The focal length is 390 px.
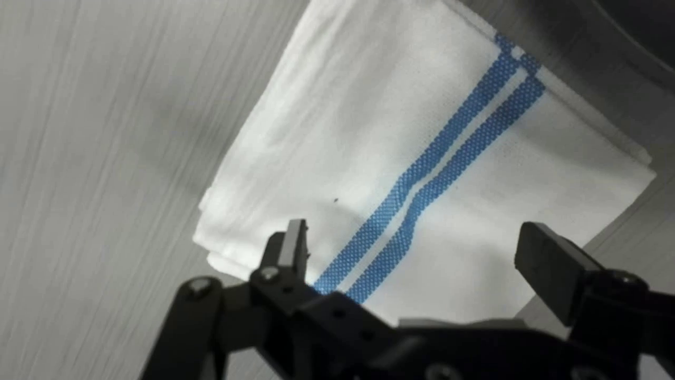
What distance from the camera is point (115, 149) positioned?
17.8 cm

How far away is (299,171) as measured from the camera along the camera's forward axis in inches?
6.74

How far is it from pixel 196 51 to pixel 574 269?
0.16 metres

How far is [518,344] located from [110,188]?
183mm

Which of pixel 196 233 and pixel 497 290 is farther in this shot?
pixel 497 290

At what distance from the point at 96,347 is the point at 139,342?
0.03m

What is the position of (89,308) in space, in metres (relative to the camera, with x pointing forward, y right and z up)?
(0.218, -0.140, -0.066)

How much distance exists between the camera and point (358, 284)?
0.20m

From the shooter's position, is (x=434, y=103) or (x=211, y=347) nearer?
(x=211, y=347)

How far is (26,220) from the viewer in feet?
0.64

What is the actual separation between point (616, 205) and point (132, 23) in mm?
221

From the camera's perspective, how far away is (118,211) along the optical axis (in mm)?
192

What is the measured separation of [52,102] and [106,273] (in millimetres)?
92

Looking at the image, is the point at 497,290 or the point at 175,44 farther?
the point at 497,290

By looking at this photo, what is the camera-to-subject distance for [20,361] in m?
0.24

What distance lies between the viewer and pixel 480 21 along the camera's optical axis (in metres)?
0.15

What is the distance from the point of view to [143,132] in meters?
0.17

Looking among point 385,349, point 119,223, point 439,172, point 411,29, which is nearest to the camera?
point 385,349

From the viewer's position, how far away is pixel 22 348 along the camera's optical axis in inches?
9.08

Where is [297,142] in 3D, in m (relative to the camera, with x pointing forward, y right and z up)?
(0.164, -0.017, 0.021)

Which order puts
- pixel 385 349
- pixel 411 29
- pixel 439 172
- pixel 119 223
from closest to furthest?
pixel 385 349 → pixel 411 29 → pixel 439 172 → pixel 119 223

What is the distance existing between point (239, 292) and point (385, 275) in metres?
0.10

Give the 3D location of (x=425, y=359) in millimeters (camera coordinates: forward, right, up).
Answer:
(76, 17, -33)
